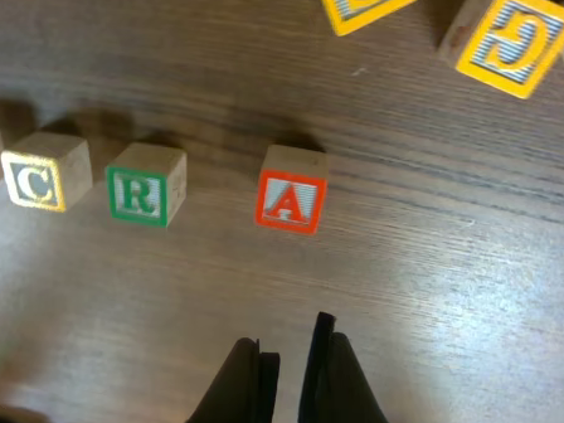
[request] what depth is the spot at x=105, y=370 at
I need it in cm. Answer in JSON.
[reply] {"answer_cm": 32.1}
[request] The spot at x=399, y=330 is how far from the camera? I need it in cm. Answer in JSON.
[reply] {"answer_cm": 26.5}
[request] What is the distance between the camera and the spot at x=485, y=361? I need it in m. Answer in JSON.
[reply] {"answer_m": 0.271}
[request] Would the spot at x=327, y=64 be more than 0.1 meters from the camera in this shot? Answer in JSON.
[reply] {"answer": true}
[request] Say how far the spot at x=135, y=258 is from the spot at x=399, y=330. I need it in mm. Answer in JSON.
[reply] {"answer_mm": 175}
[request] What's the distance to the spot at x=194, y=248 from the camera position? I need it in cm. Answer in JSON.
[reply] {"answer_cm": 24.7}
